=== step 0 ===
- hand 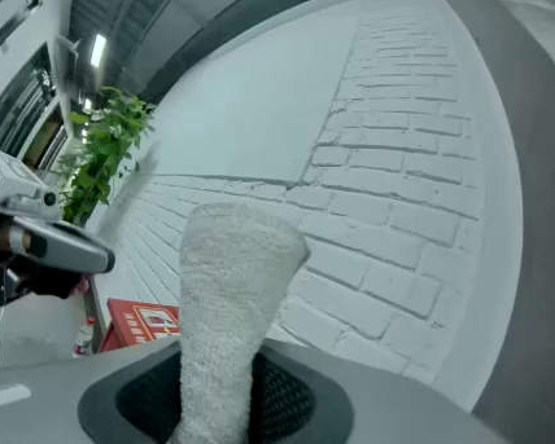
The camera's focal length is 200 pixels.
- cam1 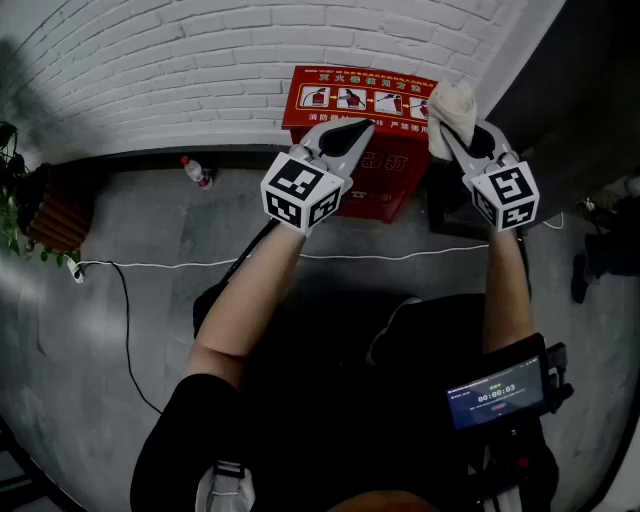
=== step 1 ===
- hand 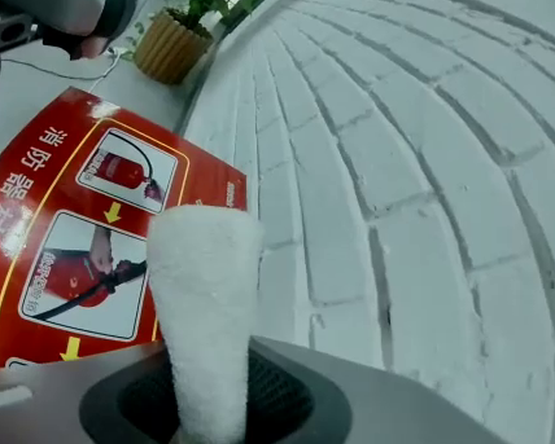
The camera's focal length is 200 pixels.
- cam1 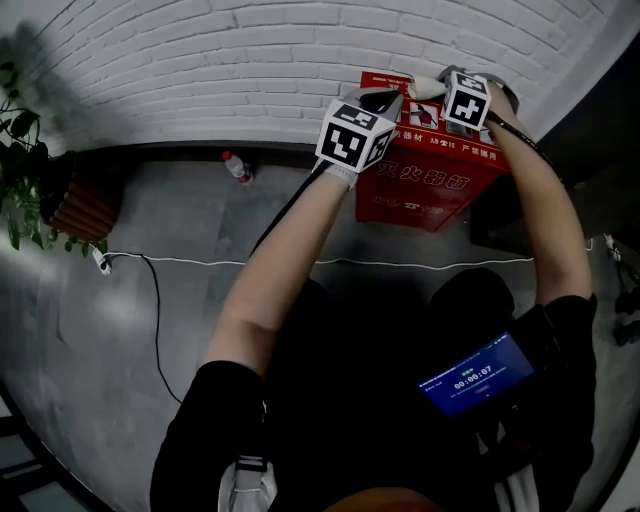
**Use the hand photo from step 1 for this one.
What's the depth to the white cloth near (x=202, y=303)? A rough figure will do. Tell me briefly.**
Looks like 68 mm.

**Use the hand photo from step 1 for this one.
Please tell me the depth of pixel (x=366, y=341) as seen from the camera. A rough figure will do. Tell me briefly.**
The camera is 133 mm from pixel (x=366, y=341).

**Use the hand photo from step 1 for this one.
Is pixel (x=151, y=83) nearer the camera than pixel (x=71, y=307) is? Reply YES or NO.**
NO.

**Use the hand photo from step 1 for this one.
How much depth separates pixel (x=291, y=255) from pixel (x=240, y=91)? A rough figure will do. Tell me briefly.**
361 mm more distance.

